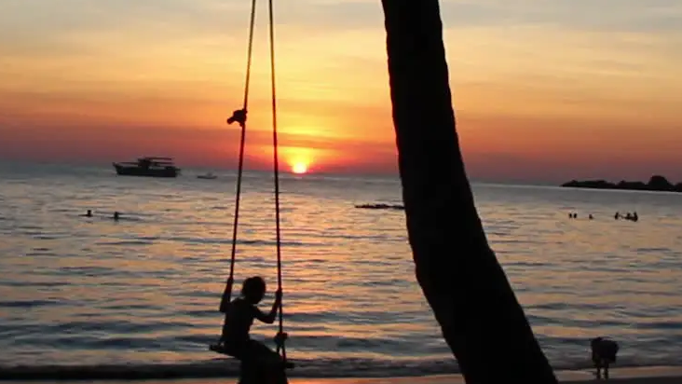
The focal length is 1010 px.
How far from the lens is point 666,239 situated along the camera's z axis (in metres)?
56.7

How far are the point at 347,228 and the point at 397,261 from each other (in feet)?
69.3

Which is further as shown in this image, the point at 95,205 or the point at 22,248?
the point at 95,205

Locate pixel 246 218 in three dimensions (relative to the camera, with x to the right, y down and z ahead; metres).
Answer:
(-5.93, 1.67, 63.24)

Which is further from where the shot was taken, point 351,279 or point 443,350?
point 351,279

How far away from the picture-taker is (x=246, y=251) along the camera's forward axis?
38604 mm

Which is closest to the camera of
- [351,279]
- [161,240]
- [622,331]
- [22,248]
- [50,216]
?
[622,331]

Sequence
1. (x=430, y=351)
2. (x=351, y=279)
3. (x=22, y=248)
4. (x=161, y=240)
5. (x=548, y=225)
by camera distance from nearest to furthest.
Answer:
(x=430, y=351) → (x=351, y=279) → (x=22, y=248) → (x=161, y=240) → (x=548, y=225)

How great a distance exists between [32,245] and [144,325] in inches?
733

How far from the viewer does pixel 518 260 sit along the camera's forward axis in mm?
37563

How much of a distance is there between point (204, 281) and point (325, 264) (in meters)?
7.99

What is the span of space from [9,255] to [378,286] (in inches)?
470

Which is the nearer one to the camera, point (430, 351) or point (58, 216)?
point (430, 351)

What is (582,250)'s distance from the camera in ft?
147

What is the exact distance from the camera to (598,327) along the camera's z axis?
20401 millimetres

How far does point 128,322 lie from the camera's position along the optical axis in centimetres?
1806

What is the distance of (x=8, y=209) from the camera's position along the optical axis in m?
58.8

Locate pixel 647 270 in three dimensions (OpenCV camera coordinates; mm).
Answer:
(10331, 2655, 35384)

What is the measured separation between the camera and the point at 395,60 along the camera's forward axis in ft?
13.4

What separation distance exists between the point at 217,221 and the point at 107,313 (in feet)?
126

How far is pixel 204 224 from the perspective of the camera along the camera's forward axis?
5366 cm

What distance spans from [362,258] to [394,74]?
32.6 meters

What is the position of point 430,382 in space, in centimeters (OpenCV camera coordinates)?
(117, 250, 1349)
